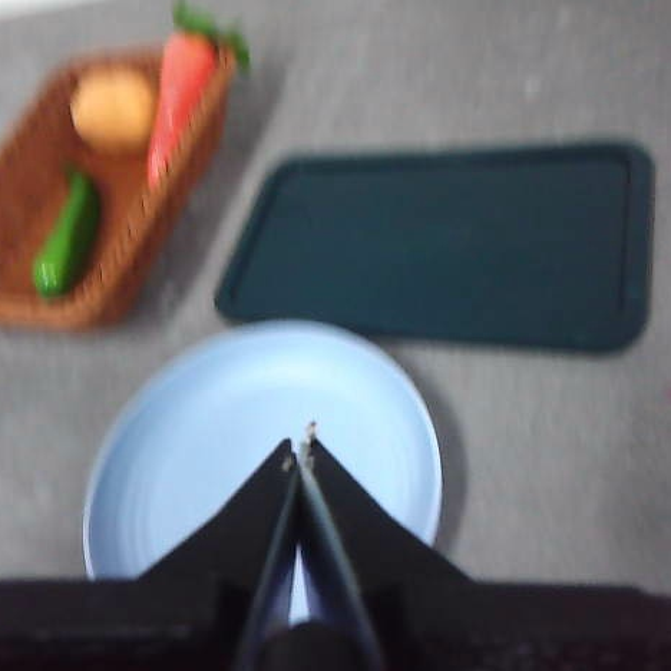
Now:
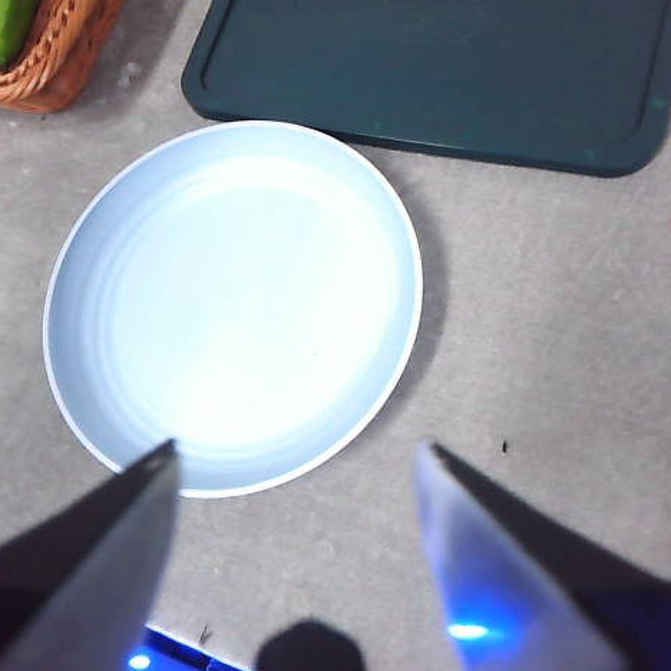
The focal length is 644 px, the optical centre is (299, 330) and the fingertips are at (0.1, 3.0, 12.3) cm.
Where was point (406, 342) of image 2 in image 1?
[430, 513]
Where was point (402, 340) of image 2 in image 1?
[425, 512]
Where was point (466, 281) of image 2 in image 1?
[483, 455]
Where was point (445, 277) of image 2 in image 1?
[462, 452]
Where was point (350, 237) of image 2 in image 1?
[371, 422]
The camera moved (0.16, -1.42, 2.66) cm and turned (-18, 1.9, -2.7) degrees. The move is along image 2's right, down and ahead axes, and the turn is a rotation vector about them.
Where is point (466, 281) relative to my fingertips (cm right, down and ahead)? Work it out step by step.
Same point in image 1: (483, 455)
Lens distortion: small
Corrected for the turn = (483, 455) rotated by (18, -1.9, 2.7) degrees = (457, 258)
Shift in y = 258 − 281 = -23 px
Pixels from centre = 258 − 330 = -72 px
Depth = (focal length × move down − pixels from centre × move ahead) / shift = (644 × (-1.42) − (-72) × 2.66) / (-23) = (-914.48 − (-191.52)) / (-23) = -722.96 / (-23) = 31.4 cm
Right of the camera = (x − centre x) × depth / focal length = (466 − 299) × 31.4 / 644 = 8.1 cm
Down from the camera = (y − centre y) × depth / focal length = (281 − 330) × 31.4 / 644 = -2.4 cm
From the fingertips = (right, down, depth) − fingertips = (8.1, -2.4, 31.4) − (0.1, 3.0, 12.3) = (8.0, -5.4, 19.1) cm
Between the fingers? no
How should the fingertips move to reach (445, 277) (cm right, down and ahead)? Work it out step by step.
Same point in image 1: (462, 452)
Lens distortion: small
Corrected for the turn = (462, 452) rotated by (18, -1.9, 2.7) degrees = (437, 255)
Shift in y = 255 − 277 = -22 px
Pixels from centre = 255 − 330 = -75 px
Depth = (focal length × move down − pixels from centre × move ahead) / shift = (644 × (-1.42) − (-75) × 2.66) / (-22) = (-914.48 − (-199.5)) / (-22) = -714.98 / (-22) = 32.5 cm
Right of the camera = (x − centre x) × depth / focal length = (445 − 299) × 32.5 / 644 = 7.4 cm
Down from the camera = (y − centre y) × depth / focal length = (277 − 330) × 32.5 / 644 = -2.7 cm
From the fingertips = (right, down, depth) − fingertips = (7.4, -2.7, 32.5) − (0.1, 3.0, 12.3) = (7.3, -5.7, 20.2) cm
Between the fingers? no
